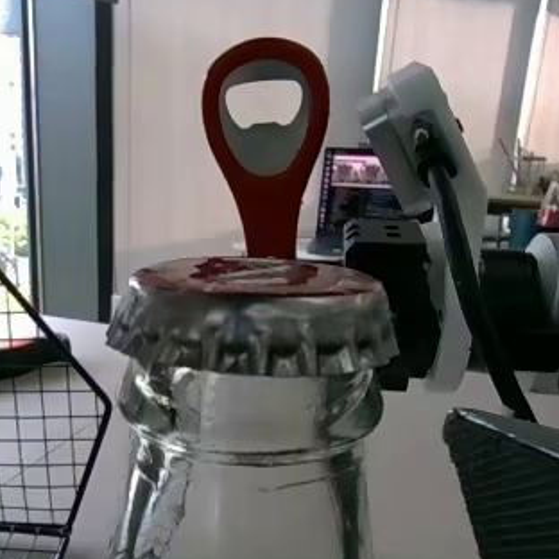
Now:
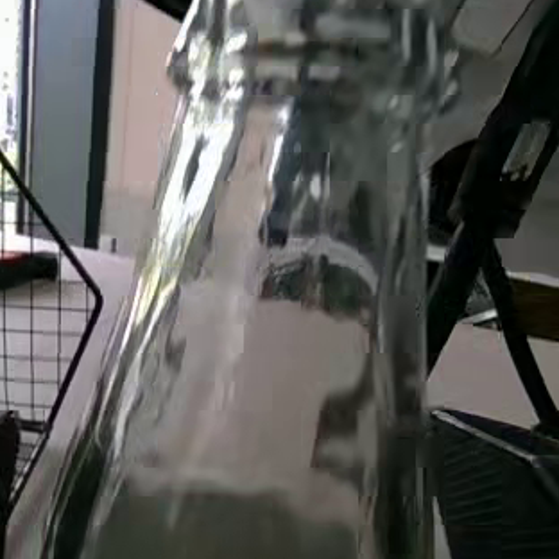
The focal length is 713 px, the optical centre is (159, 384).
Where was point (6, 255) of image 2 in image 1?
[14, 343]
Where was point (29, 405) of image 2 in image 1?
[48, 509]
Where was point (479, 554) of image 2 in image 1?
on the gripper
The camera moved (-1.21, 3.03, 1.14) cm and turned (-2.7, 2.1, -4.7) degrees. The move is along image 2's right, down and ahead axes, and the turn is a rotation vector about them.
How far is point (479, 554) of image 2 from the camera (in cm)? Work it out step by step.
Match in image 1: it moves with the camera, so can't triangulate
Depth ≈ 8.3 cm
